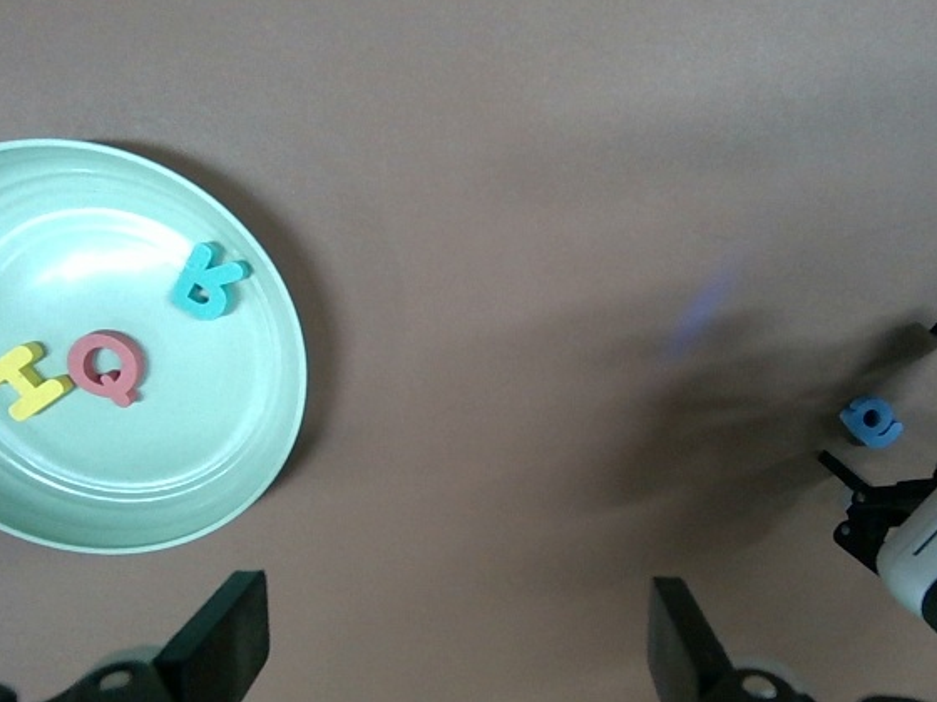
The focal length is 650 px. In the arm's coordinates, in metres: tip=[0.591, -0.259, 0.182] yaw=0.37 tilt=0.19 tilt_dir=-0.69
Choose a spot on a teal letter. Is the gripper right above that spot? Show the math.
Teal letter: pixel (206, 283)
Going straight down, the gripper lands at: (447, 392)
Gap right in the picture: about -0.112 m
Gap up in the picture: about 0.064 m
Picture right, in the arm's axes = (cos(yaw), sin(yaw)) = (cos(0.37), sin(0.37)) = (0.932, 0.362)
Picture up, in the arm's axes = (-sin(yaw), cos(yaw)) = (-0.362, 0.932)
Move = gap right * picture right + gap up * picture up = -0.112 * (0.932, 0.362) + 0.064 * (-0.362, 0.932) = (-0.128, 0.019) m
New position = tip + move = (0.591, -0.259) + (-0.128, 0.019) = (0.463, -0.240) m
Length of the move = sqrt((-0.128)^2 + 0.019^2) = 0.129 m
Lined up (within 0.02 m)? 0.129 >= 0.02, so no
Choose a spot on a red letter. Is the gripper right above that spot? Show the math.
Red letter: pixel (106, 366)
Going straight down, the gripper lands at: (447, 392)
Gap right in the picture: about -0.168 m
Gap up in the picture: about 0.023 m
Picture right, in the arm's axes = (cos(yaw), sin(yaw)) = (cos(0.37), sin(0.37)) = (0.932, 0.362)
Picture up, in the arm's axes = (-sin(yaw), cos(yaw)) = (-0.362, 0.932)
Move = gap right * picture right + gap up * picture up = -0.168 * (0.932, 0.362) + 0.023 * (-0.362, 0.932) = (-0.165, -0.039) m
New position = tip + move = (0.591, -0.259) + (-0.165, -0.039) = (0.426, -0.298) m
Length of the move = sqrt((-0.165)^2 + (-0.039)^2) = 0.170 m
Lined up (within 0.02 m)? 0.170 >= 0.02, so no
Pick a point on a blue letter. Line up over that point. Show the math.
Blue letter: pixel (874, 422)
Going straight down, the gripper lands at: (447, 392)
Gap right in the picture: about 0.240 m
Gap up in the picture: about -0.028 m
Picture right, in the arm's axes = (cos(yaw), sin(yaw)) = (cos(0.37), sin(0.37)) = (0.932, 0.362)
Picture up, in the arm's axes = (-sin(yaw), cos(yaw)) = (-0.362, 0.932)
Move = gap right * picture right + gap up * picture up = 0.240 * (0.932, 0.362) + (-0.028) * (-0.362, 0.932) = (0.234, 0.061) m
New position = tip + move = (0.591, -0.259) + (0.234, 0.061) = (0.825, -0.198) m
Length of the move = sqrt(0.234^2 + 0.061^2) = 0.242 m
Lined up before the move (within 0.02 m)? 0.242 >= 0.02, so no
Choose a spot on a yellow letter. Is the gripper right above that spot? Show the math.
Yellow letter: pixel (22, 380)
Going straight down, the gripper lands at: (447, 392)
Gap right in the picture: about -0.205 m
Gap up in the picture: about 0.019 m
Picture right, in the arm's axes = (cos(yaw), sin(yaw)) = (cos(0.37), sin(0.37)) = (0.932, 0.362)
Picture up, in the arm's axes = (-sin(yaw), cos(yaw)) = (-0.362, 0.932)
Move = gap right * picture right + gap up * picture up = -0.205 * (0.932, 0.362) + 0.019 * (-0.362, 0.932) = (-0.198, -0.057) m
New position = tip + move = (0.591, -0.259) + (-0.198, -0.057) = (0.393, -0.316) m
Length of the move = sqrt((-0.198)^2 + (-0.057)^2) = 0.206 m
Lined up (within 0.02 m)? 0.206 >= 0.02, so no
